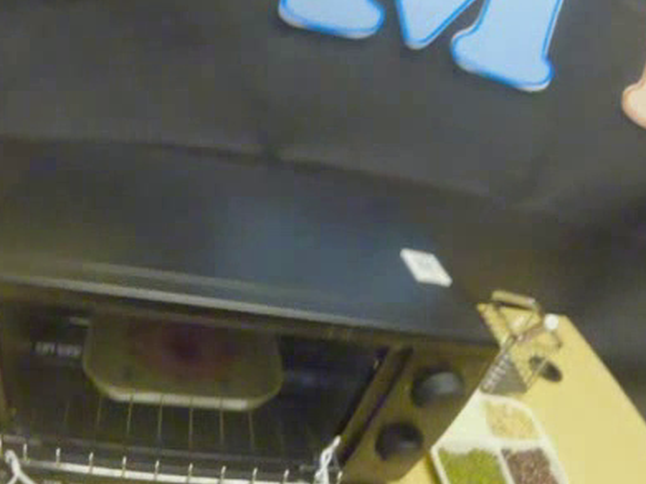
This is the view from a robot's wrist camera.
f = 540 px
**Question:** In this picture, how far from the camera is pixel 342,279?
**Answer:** Approximately 0.343 m

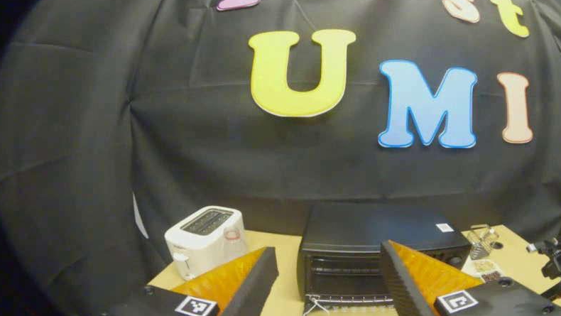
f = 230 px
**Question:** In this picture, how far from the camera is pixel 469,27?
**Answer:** Approximately 0.477 m

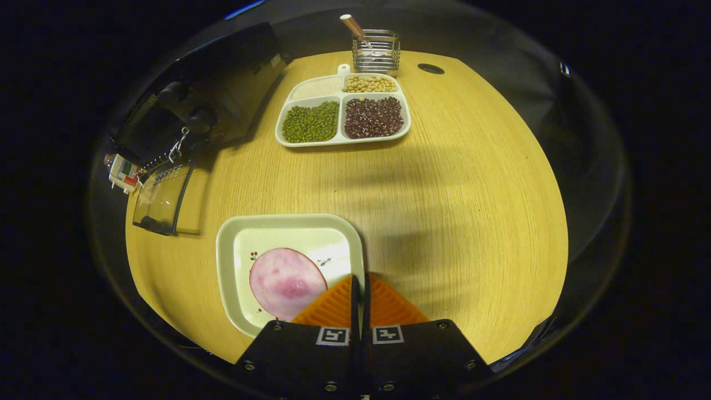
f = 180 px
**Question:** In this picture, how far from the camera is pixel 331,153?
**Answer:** Approximately 0.183 m

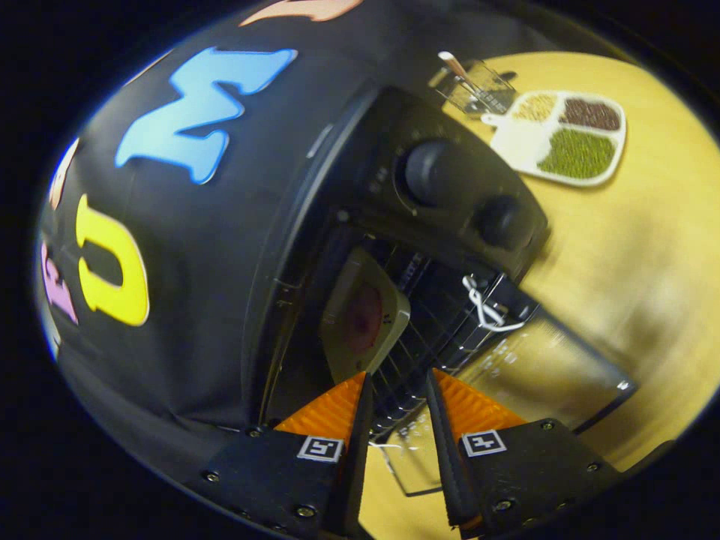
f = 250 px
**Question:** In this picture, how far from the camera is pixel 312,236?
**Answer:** Approximately 0.102 m

